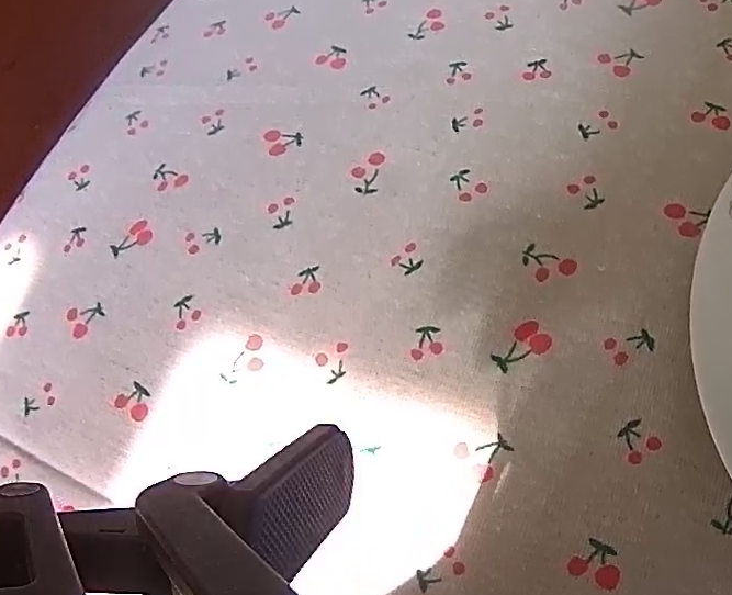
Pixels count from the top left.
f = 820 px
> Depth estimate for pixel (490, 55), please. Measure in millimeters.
305 millimeters
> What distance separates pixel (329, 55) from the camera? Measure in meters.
0.332 meters
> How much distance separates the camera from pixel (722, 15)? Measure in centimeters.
28.5 centimeters
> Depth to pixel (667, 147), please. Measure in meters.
0.261 meters
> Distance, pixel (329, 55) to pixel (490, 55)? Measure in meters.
0.069 meters
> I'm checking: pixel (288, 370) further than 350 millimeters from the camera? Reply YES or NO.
NO
